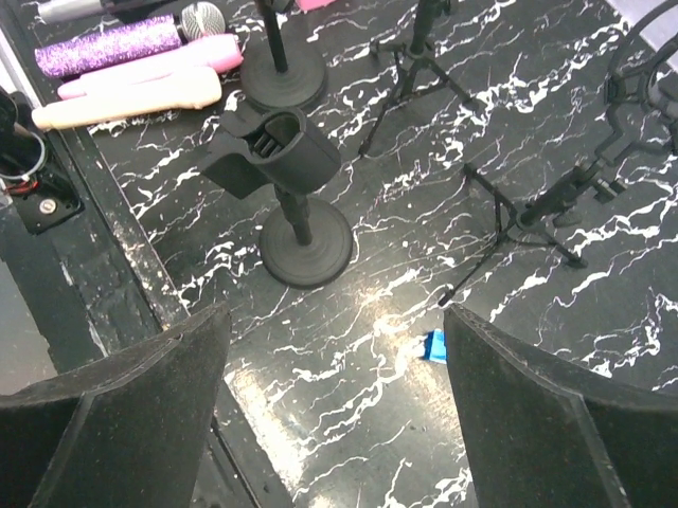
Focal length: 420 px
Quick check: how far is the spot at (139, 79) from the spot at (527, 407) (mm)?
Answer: ~582 mm
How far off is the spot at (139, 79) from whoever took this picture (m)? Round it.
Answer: I'd say 0.52 m.
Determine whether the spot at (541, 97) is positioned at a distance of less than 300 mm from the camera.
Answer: No.
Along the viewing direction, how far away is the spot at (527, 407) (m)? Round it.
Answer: Roughly 0.08 m from the viewpoint.
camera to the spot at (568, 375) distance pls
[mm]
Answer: I'd say 83 mm.
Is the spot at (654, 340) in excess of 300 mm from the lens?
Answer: Yes.
